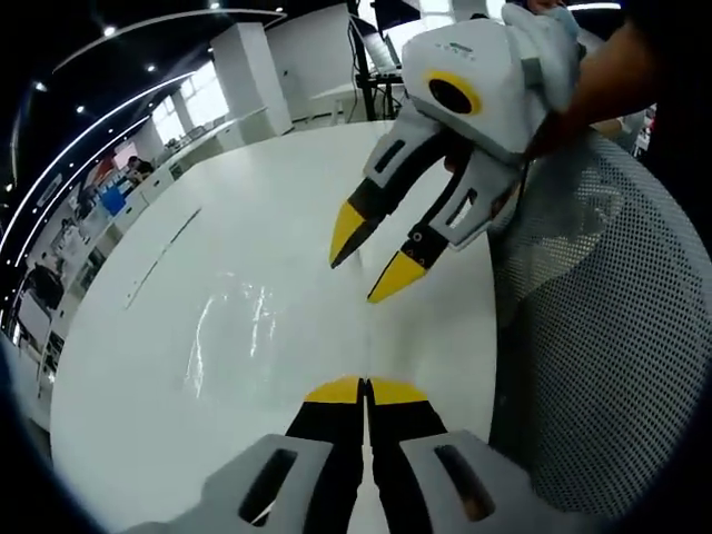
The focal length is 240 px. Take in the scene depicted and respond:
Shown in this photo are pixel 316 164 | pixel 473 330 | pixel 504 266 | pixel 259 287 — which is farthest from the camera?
pixel 316 164

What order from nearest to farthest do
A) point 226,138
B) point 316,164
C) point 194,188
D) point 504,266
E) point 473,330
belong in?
1. point 473,330
2. point 504,266
3. point 316,164
4. point 194,188
5. point 226,138

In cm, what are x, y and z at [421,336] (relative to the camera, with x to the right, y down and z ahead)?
(4.9, 5.6, 18.6)

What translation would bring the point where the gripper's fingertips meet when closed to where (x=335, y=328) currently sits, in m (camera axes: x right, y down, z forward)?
(-0.021, 0.003, 0.082)

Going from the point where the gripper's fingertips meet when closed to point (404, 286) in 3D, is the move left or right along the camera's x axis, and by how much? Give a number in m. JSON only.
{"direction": "right", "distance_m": 0.031}

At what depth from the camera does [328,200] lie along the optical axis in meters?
0.351

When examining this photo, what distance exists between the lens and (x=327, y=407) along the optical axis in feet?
0.254

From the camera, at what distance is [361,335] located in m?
0.197

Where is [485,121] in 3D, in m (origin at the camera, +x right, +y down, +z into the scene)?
(0.057, -0.067, 0.082)

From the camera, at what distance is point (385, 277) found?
16.0 cm

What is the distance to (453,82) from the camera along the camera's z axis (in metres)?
0.069

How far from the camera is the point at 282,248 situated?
294mm

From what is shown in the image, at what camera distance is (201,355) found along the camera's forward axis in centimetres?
20.5

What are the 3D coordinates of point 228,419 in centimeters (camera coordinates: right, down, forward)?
(-12.2, 13.8, 15.5)

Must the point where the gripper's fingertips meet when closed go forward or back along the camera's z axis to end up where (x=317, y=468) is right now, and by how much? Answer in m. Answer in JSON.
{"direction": "back", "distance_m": 0.081}

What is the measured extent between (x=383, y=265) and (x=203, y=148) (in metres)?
3.245

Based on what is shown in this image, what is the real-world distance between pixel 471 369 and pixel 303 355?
0.465ft

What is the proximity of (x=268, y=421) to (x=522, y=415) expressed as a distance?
0.675 ft

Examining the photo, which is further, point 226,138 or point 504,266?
point 226,138

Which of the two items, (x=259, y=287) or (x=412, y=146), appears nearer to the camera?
(x=412, y=146)

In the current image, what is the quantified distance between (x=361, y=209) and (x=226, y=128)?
332.2 centimetres

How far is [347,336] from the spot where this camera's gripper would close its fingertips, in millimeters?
76

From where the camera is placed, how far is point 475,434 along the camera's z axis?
12.3 cm

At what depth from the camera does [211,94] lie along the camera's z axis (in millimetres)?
3068

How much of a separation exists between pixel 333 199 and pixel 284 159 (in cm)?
30.1

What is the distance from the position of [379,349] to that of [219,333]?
177 mm

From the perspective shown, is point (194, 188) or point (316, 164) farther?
point (194, 188)
